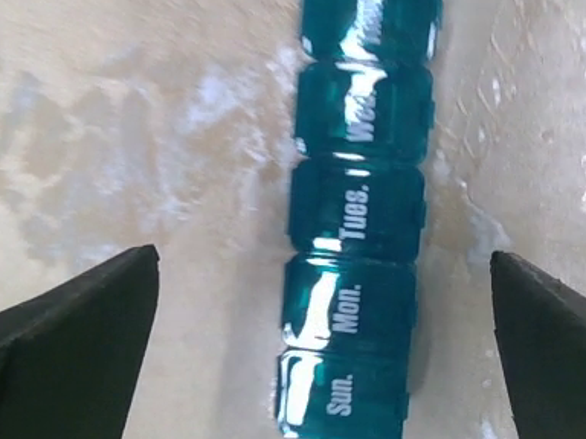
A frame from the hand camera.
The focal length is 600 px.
Q: For this image, determine the depth of pixel (518, 176).
A: 0.18 metres
Q: Need to know how much deeper pixel (156, 400) is than pixel (444, 76).
A: 0.04 metres
Q: How long would a straight line from pixel (156, 400) to pixel (2, 166) be?
A: 0.10 metres
Q: Quick one: depth of pixel (2, 166)?
A: 0.23 metres
Q: How far off is pixel (363, 352) from whoever took this picture?
A: 0.18 metres
